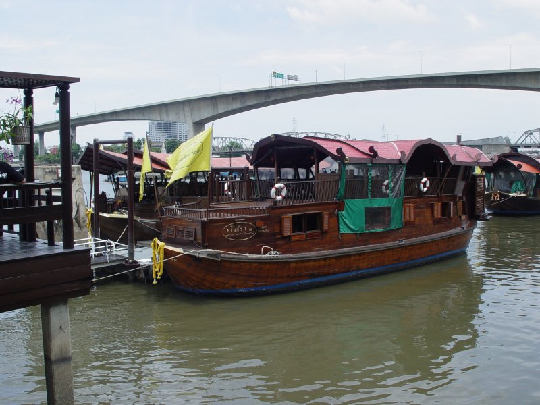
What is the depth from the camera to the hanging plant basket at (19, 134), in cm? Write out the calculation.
Edge pixels: (20, 125), (20, 145)
Physical size across the line of sight ≈ 20.9 cm
Apparent size = 145 − 125 = 20 px
Focal length ≈ 500 px
Depth = focal length × physical size ÷ apparent size = 500 × 20.9 ÷ 20 = 522.5 cm
